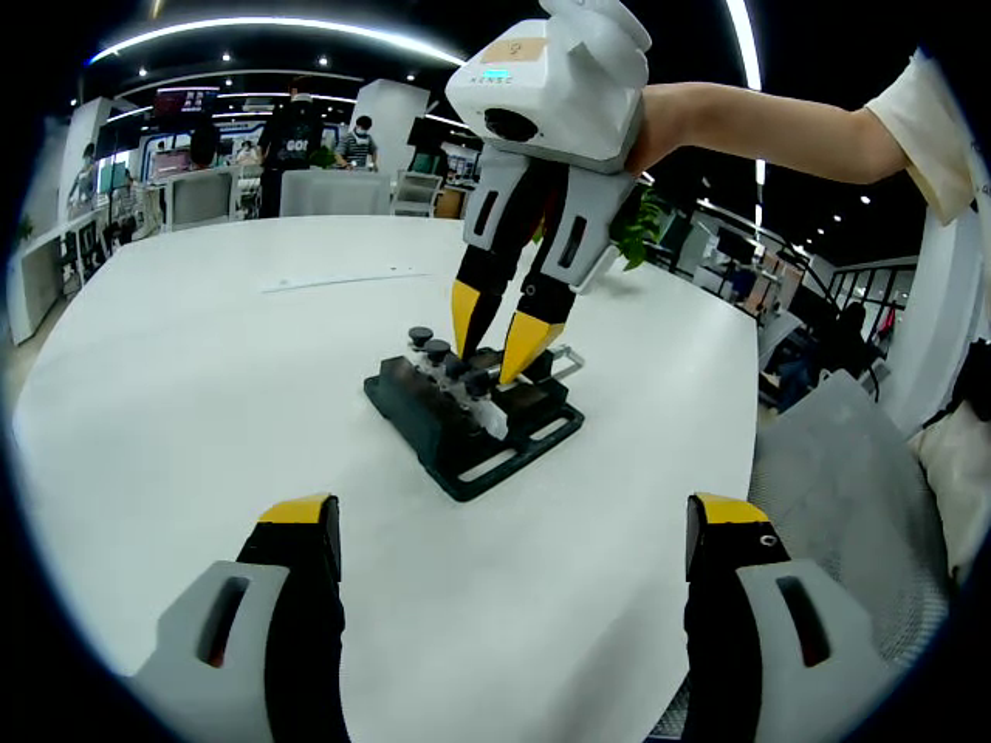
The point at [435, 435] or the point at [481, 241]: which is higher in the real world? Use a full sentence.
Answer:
The one that's higher is the point at [481, 241].
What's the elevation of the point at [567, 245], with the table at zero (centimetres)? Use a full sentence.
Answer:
Measured up from the table, the point at [567, 245] is at 15.7 centimetres.
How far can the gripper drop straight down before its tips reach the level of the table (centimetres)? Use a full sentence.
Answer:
The fingertips are 7.2 centimetres off the table.
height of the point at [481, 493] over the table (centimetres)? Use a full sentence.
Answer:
Relative to the table, the height of the point at [481, 493] is 0.0 centimetres.
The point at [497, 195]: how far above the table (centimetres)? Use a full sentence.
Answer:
The point at [497, 195] is 17.1 centimetres above the table.
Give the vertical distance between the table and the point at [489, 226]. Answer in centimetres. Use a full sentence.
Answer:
Relative to the table, the height of the point at [489, 226] is 15.3 centimetres.
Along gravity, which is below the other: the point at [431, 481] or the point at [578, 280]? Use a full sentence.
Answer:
Of the point at [431, 481] and the point at [578, 280], the point at [431, 481] is lower.
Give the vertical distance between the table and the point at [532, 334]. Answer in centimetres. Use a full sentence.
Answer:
Relative to the table, the height of the point at [532, 334] is 10.9 centimetres.
